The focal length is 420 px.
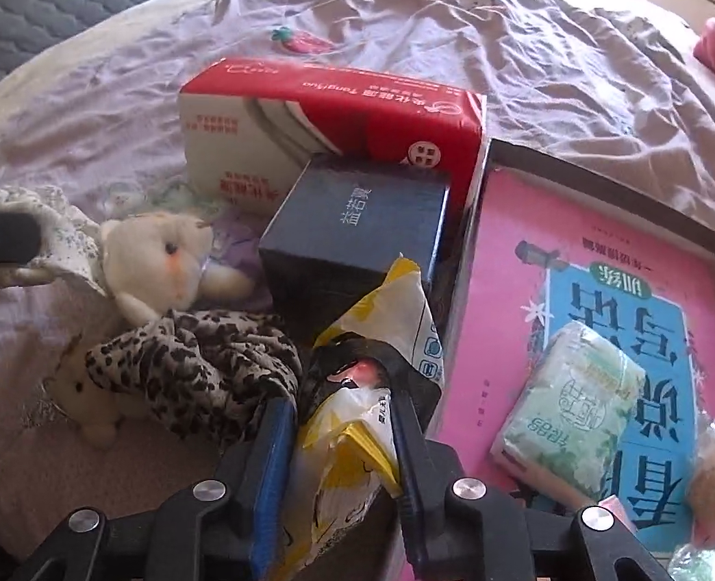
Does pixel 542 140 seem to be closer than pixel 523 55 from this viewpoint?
Yes

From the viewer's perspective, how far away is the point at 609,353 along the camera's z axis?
6.88 inches

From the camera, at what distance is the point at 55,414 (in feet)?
0.51

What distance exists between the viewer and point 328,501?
9.6 centimetres

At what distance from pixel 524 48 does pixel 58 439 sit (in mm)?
632

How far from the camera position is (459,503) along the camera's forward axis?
71mm

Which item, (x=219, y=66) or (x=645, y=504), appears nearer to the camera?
(x=645, y=504)

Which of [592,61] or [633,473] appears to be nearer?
[633,473]

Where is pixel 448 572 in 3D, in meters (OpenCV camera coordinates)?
(0.017, 0.052, 0.064)

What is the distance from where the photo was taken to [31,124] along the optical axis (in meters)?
0.31

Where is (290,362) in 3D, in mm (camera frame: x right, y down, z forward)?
(-24, 25, 146)

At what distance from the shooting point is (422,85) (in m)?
0.23

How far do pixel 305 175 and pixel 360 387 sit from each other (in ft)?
0.41

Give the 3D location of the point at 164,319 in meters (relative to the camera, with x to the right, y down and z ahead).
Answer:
(-0.074, 0.011, 0.151)

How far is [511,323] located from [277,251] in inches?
5.03

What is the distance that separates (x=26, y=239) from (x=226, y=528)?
0.12 metres

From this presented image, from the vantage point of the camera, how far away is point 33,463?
15.8 centimetres

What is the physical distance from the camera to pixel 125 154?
295 mm

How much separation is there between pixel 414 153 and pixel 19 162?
1.165 ft

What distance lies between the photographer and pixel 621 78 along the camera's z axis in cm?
48.3

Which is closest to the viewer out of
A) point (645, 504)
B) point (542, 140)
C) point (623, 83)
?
point (645, 504)

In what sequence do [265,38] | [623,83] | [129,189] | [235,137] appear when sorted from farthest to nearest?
[623,83] > [265,38] > [129,189] > [235,137]

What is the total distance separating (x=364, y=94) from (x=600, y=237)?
18.5 centimetres
